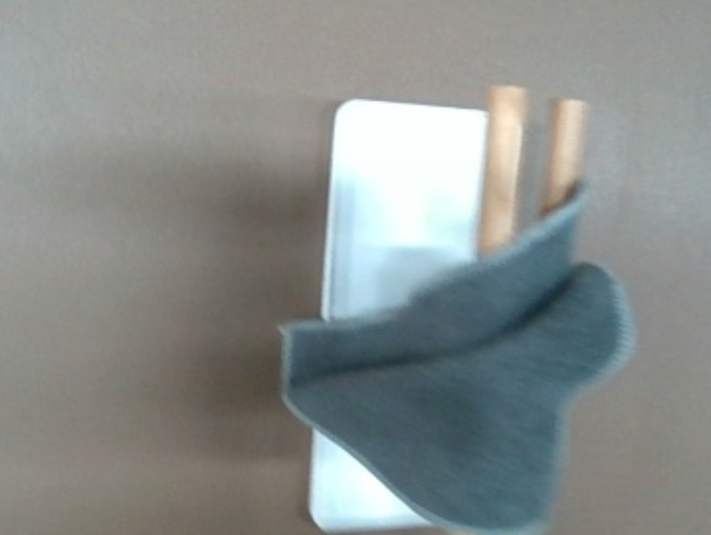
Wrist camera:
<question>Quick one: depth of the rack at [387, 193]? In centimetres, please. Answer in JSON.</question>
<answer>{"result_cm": 42.0}</answer>
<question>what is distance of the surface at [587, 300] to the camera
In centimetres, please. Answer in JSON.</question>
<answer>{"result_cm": 32.9}</answer>
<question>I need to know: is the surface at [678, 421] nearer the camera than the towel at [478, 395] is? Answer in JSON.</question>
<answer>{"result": false}</answer>
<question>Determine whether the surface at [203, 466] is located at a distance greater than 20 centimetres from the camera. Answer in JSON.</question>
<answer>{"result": true}</answer>
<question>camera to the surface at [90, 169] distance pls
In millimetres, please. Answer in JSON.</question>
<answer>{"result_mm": 381}</answer>
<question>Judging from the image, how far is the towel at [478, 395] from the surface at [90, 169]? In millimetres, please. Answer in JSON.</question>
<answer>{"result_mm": 218}</answer>
